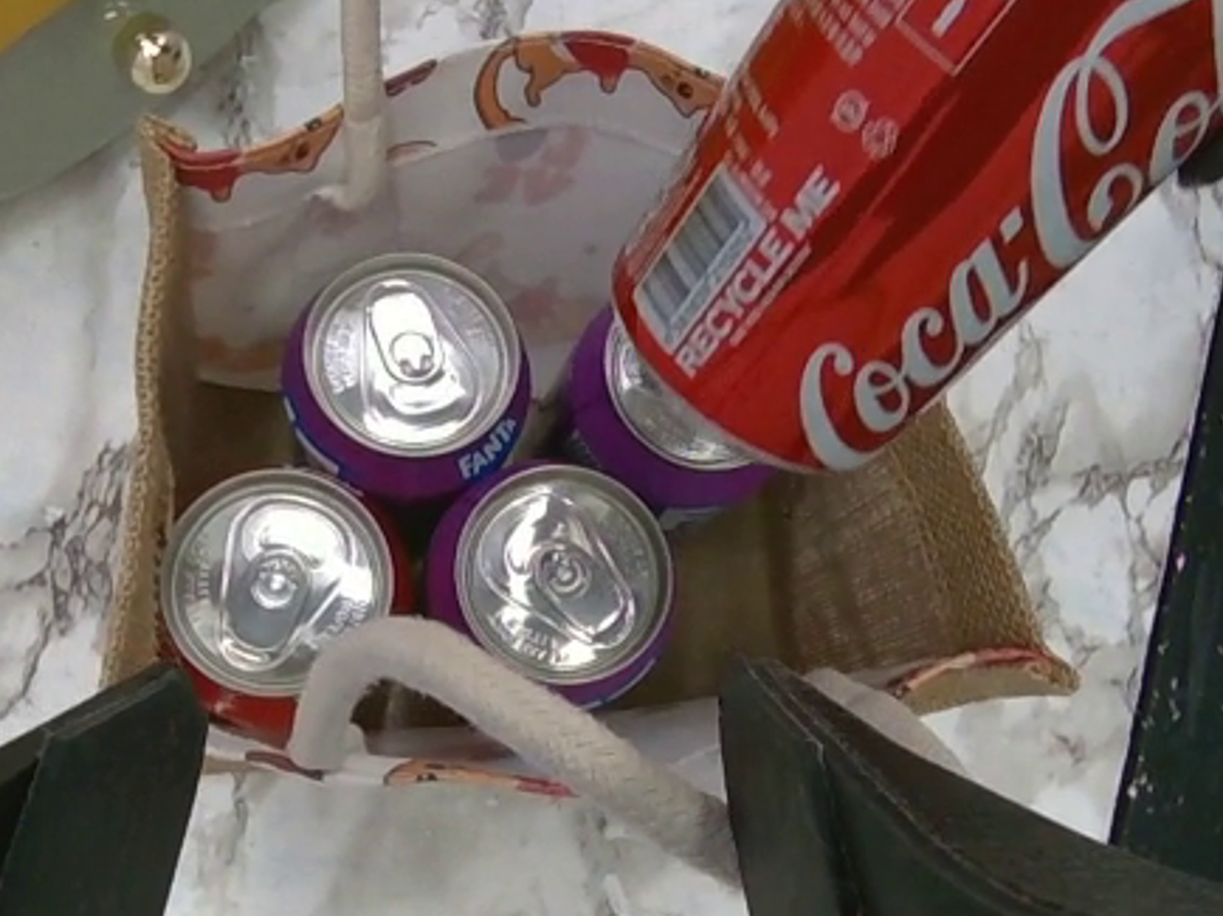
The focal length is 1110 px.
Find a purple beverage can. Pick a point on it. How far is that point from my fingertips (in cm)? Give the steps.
Where the fingertips would meet: at (458, 685), depth ≈ 14.9 cm
Purple beverage can: at (404, 364), depth ≈ 27.3 cm
Forward = object depth - fingertip depth = 27.3 - 14.9 = 12.4 cm
Right of the fingertips ≈ -1.9 cm
Down from the fingertips ≈ -6.4 cm
Straight-line distance = √(forward² + right² + down²) = √(12.4² + (-1.9)² + (-6.4)²) = 14.1 cm
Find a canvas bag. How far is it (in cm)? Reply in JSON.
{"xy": [511, 159], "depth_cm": 30.2}
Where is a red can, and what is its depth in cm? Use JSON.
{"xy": [1004, 40], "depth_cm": 14.1}
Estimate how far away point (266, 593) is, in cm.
25.6
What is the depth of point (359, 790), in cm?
36.3
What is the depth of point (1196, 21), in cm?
13.5
